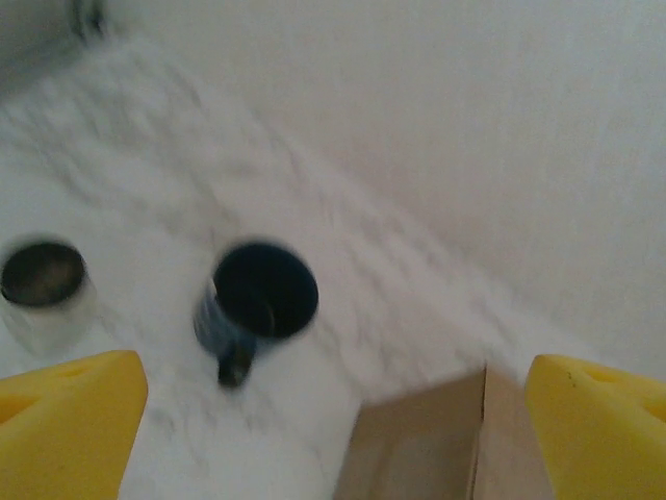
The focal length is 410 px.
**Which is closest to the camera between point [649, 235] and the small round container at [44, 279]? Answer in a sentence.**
I'd say the small round container at [44, 279].

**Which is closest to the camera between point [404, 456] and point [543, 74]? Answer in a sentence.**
I'd say point [404, 456].

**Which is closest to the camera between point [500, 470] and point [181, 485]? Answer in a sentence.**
I'd say point [500, 470].

